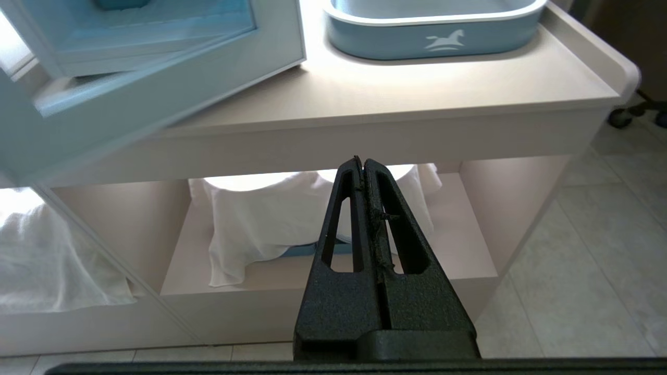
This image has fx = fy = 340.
How far away does the surface at x=307, y=217 sit from the point where this was shot?
Roughly 75.9 cm.
Is the surface at x=207, y=14 out past 22 cm from the camera?
yes
How far does the camera sit from the surface at x=188, y=22?
That's 52.6 cm.
Farther one, the surface at x=535, y=74 or the surface at x=609, y=211?
The surface at x=609, y=211 is deeper.
What depth would a depth sensor at the camera report for the surface at x=448, y=172?
103.4 cm or so.
Tell me if the surface at x=45, y=337 is beyond 61 cm from the camera.
yes
